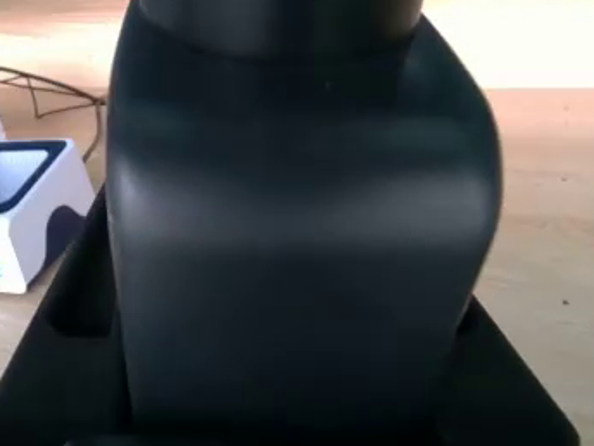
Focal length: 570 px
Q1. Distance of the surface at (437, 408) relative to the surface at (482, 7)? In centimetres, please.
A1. Around 51.3 cm.

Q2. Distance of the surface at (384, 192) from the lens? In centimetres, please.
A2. 5.4 cm, roughly.

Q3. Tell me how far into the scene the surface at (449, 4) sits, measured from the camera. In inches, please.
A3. It's roughly 20.7 in from the lens.

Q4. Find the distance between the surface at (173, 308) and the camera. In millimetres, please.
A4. 58 mm, roughly.

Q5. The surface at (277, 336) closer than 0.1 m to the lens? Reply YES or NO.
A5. YES

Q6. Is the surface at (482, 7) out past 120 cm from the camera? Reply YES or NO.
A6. NO

